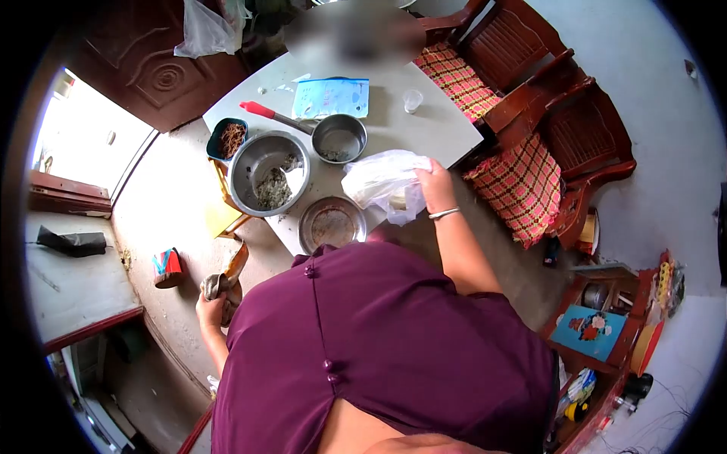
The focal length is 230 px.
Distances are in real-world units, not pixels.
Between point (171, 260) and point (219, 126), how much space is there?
3.156 feet

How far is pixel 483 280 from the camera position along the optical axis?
378 millimetres

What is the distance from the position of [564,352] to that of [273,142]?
2.156 m

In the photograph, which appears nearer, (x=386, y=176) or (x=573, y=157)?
(x=386, y=176)

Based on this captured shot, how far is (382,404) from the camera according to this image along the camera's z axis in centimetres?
13.6

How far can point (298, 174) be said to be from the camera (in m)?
0.622

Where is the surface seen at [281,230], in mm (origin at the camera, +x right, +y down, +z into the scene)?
(-309, -13, 676)

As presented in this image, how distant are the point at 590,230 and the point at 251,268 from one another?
2.491 metres

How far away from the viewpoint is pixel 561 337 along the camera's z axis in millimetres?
1246

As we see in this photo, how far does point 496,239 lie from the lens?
4.681ft

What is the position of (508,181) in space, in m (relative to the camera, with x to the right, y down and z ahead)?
(0.716, -0.301, 1.157)

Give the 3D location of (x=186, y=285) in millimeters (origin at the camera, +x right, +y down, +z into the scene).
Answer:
(-1281, 337, 1100)

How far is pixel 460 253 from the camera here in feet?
1.286

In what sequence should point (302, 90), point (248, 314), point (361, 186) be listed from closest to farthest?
point (248, 314), point (361, 186), point (302, 90)

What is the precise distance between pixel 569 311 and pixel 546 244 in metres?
0.720

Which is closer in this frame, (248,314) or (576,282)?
(248,314)

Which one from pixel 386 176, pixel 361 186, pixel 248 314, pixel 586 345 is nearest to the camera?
pixel 248 314

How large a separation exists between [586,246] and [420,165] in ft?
5.997

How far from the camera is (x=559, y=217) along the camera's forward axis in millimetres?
1115

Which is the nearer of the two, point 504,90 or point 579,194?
point 579,194

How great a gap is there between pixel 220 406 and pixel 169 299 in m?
1.628

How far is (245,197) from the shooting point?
0.640m

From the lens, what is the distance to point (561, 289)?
1.543 m
